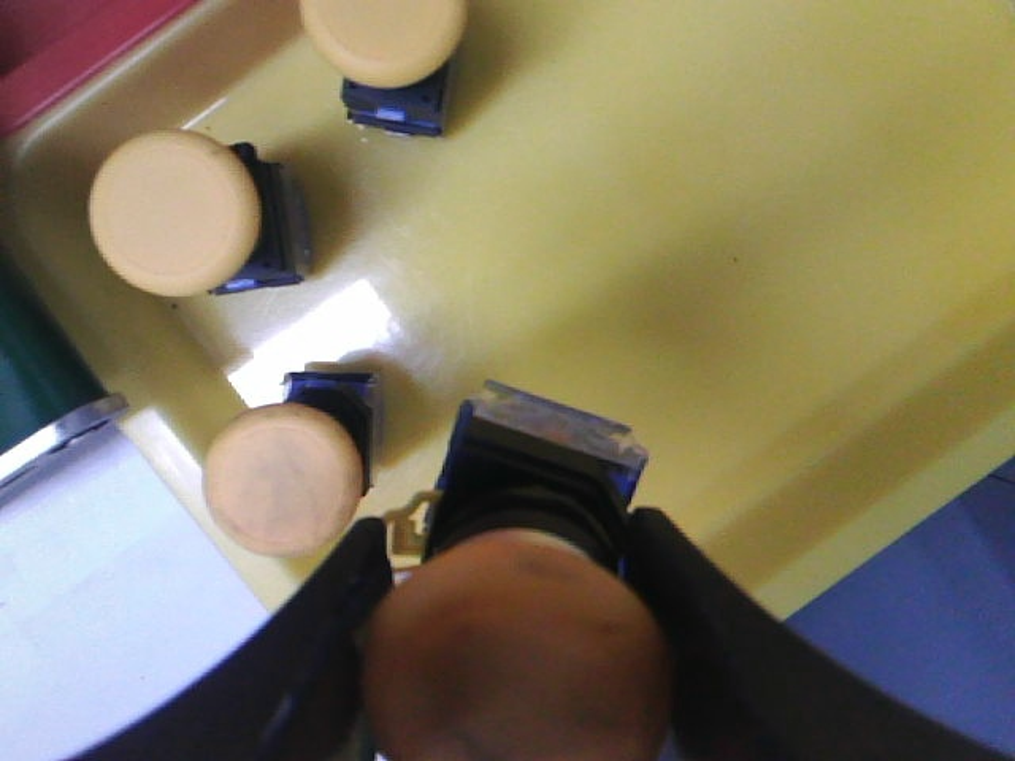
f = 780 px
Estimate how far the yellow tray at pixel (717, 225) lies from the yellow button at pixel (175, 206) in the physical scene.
0.169 meters

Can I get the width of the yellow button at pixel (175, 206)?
0.038 meters

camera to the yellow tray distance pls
0.264 meters

